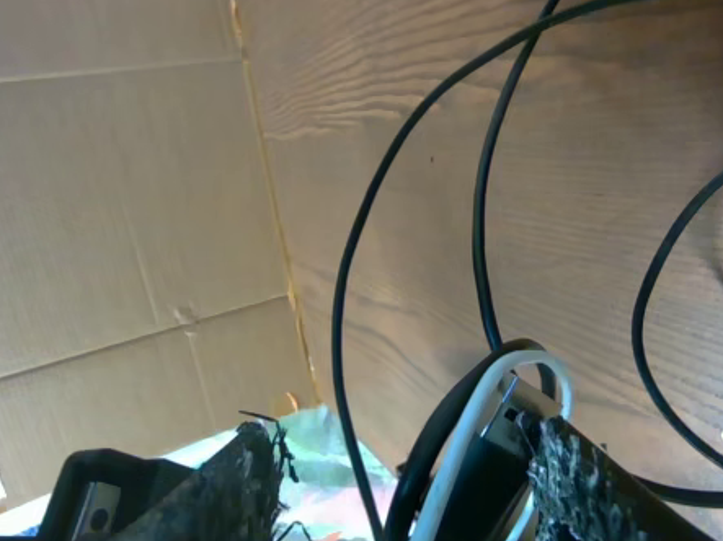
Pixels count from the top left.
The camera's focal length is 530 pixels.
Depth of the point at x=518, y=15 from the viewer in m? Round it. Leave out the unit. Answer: 0.29
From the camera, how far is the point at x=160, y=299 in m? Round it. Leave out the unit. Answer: 0.83
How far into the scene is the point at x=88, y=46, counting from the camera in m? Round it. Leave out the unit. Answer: 0.74
